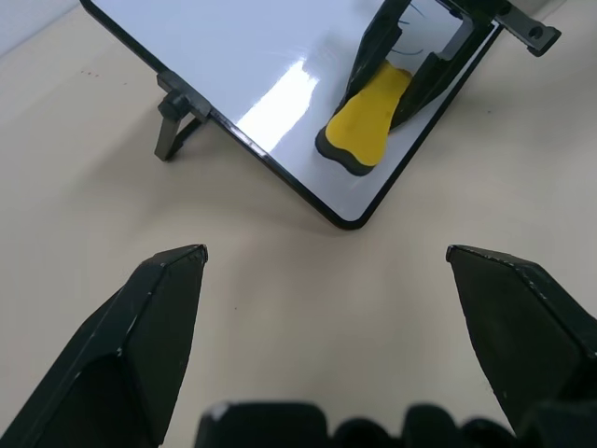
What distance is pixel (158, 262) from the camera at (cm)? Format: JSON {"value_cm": 7.8}
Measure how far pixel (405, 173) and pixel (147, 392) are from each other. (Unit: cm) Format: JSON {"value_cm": 19.2}
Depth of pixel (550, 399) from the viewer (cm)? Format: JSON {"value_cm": 6.3}
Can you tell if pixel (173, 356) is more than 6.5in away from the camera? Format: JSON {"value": false}
